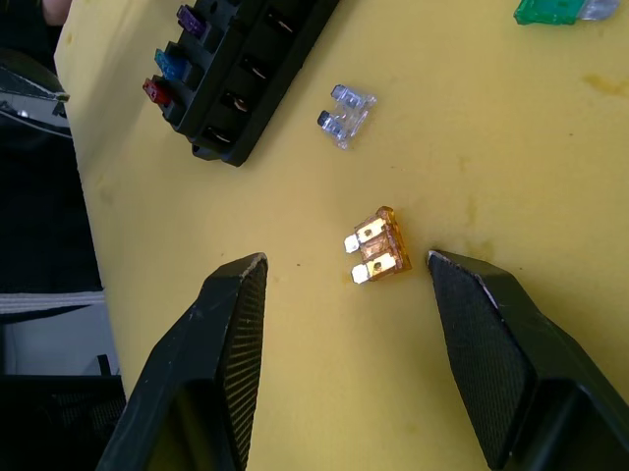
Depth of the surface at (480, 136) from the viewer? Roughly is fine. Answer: about 10 centimetres
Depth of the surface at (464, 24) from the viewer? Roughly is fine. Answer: about 10 centimetres
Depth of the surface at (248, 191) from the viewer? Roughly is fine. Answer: about 16 centimetres
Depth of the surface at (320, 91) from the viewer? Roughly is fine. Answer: about 14 centimetres
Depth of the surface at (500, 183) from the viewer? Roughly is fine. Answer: about 9 centimetres
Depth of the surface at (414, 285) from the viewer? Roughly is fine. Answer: about 11 centimetres
